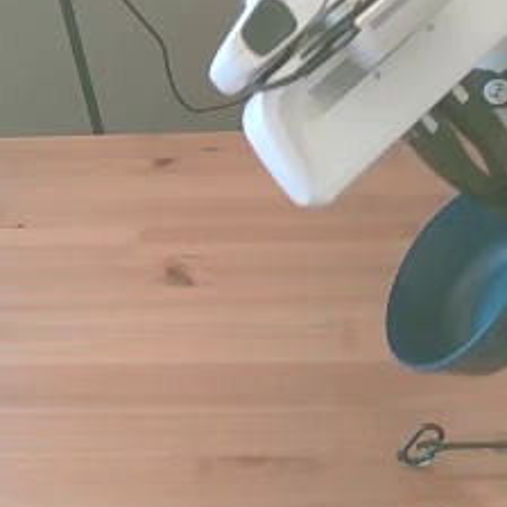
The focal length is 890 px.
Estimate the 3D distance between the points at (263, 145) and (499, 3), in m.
0.169
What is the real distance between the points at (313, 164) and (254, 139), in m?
0.038
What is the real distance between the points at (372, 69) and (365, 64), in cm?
0.5
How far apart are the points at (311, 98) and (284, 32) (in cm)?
4.1
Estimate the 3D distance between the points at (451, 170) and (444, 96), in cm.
4.5
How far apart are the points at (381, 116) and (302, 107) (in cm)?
4.6
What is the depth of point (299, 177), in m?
0.486
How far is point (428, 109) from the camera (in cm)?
52.3
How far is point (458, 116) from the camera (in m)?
0.529
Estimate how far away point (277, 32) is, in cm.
47.6
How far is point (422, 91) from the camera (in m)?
0.515
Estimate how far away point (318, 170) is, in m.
0.490
